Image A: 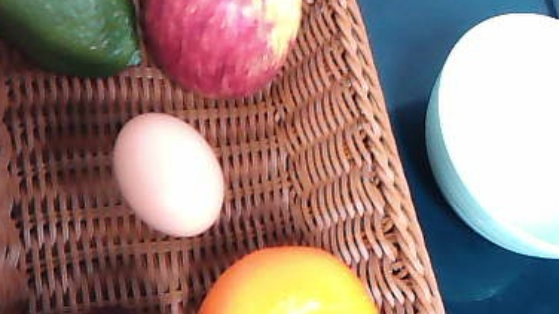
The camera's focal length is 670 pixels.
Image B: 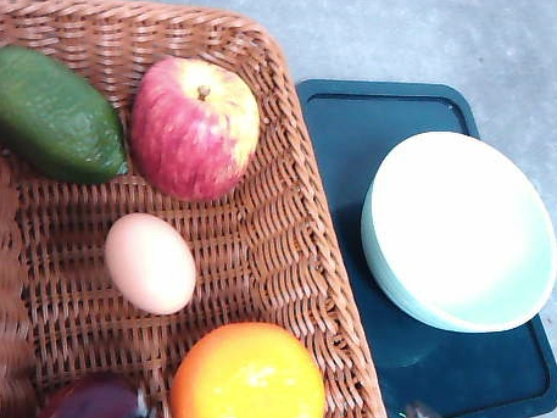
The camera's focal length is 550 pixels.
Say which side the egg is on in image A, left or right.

left

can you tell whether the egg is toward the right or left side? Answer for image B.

left

